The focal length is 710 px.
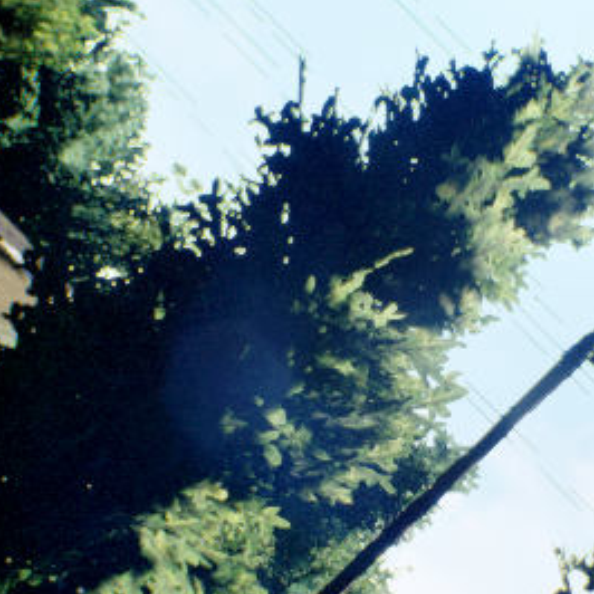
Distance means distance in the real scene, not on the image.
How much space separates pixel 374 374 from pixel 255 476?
61.3 inches

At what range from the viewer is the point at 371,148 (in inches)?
287

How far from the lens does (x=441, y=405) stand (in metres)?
6.63

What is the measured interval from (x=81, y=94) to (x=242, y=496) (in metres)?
62.7

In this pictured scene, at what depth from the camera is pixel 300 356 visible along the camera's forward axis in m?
6.08

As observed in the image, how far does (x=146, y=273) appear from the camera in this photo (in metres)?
6.20

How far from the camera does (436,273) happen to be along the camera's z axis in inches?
283

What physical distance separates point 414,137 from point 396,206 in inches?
53.6

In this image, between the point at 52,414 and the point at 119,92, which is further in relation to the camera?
the point at 119,92

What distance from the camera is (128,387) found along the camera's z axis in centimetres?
589

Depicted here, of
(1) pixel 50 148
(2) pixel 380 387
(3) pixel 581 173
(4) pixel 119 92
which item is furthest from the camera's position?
(4) pixel 119 92

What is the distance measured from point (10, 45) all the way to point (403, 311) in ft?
17.6

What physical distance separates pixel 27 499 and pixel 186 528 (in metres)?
1.18

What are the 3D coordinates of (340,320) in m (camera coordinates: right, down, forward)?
(0.39, 0.21, 5.99)

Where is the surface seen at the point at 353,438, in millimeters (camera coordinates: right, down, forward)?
(596, 1452, 7138)

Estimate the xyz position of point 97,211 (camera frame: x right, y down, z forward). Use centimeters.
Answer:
(-1514, -626, 6149)

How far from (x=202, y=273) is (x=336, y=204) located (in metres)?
1.53

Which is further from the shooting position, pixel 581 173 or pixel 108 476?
pixel 581 173

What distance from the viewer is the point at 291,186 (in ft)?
25.8

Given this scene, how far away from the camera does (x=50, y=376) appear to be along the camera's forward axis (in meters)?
5.54

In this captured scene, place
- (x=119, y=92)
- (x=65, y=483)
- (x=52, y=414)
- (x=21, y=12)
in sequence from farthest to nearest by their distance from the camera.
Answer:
1. (x=119, y=92)
2. (x=21, y=12)
3. (x=65, y=483)
4. (x=52, y=414)

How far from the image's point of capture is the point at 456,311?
26.9ft
